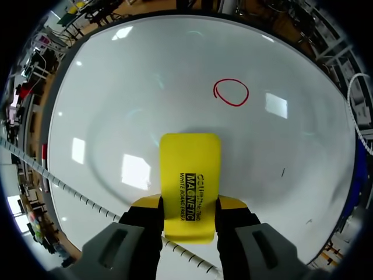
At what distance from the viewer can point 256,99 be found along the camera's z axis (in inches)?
4.73

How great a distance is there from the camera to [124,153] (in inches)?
4.96

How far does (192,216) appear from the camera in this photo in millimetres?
88

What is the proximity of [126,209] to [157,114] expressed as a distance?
0.12 m

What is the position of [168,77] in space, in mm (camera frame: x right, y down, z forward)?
(-25, -76, 127)

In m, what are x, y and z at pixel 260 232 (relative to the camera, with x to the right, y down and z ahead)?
(0.039, 0.049, 0.045)

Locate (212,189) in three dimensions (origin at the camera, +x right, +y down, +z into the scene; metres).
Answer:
(0.018, 0.036, 0.089)

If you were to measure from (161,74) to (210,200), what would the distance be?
0.459ft

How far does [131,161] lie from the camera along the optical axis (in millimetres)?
125

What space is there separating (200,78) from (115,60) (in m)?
0.14

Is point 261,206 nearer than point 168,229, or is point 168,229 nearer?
point 168,229

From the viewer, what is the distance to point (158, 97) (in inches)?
4.98

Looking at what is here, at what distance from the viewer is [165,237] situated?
3.46 inches

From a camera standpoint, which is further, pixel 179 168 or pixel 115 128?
pixel 115 128

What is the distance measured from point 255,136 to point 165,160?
0.313 feet

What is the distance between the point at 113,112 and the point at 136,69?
2.49 inches

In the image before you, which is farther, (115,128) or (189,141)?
(115,128)

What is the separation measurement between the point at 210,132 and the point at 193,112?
2.7 cm

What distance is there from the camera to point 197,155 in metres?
0.09

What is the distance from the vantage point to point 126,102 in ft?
0.42

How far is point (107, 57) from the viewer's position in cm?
13.6
